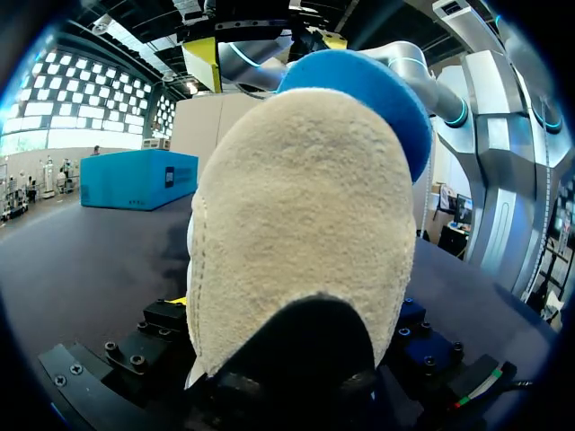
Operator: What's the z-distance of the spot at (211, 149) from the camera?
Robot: 222.7 cm or so.
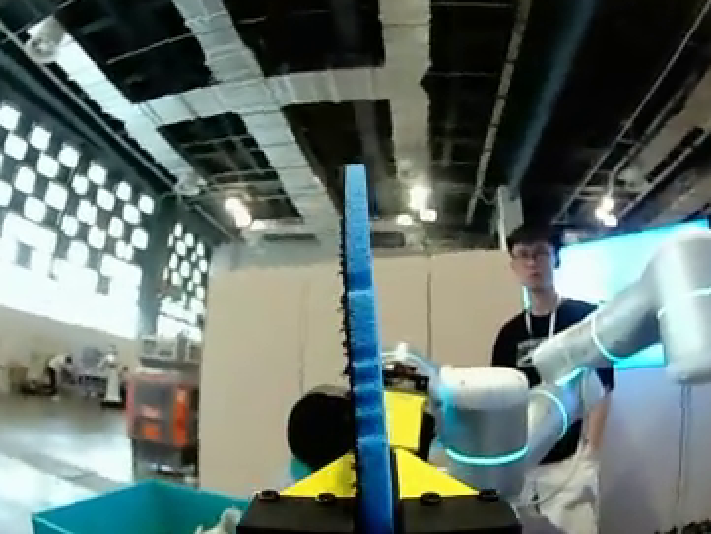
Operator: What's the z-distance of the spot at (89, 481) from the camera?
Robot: 298.7 cm or so.
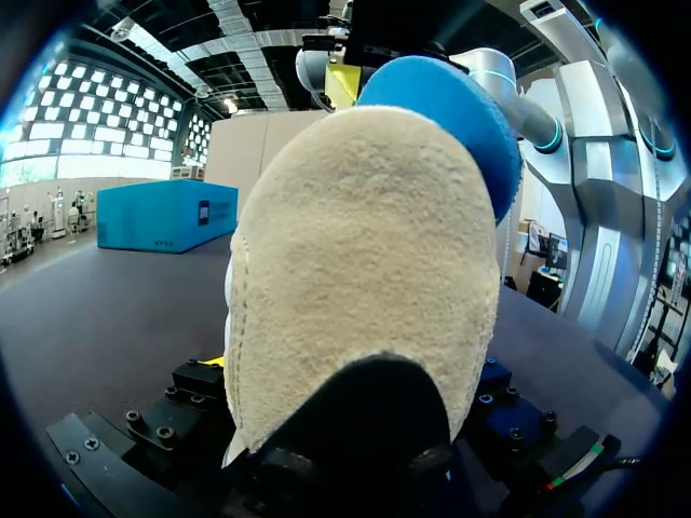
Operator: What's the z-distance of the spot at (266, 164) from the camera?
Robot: 217.2 cm or so.
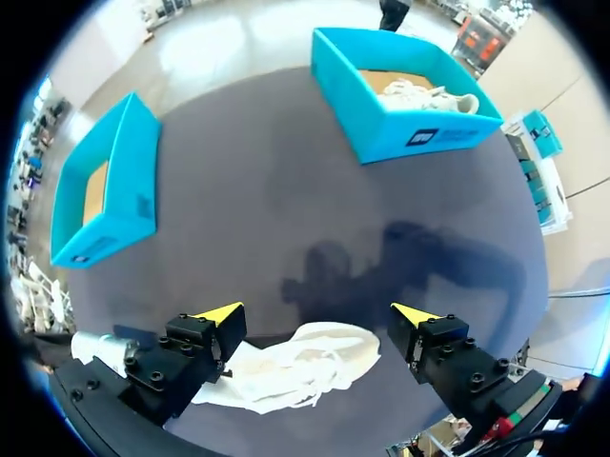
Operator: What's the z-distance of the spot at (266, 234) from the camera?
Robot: 31.0 cm or so.
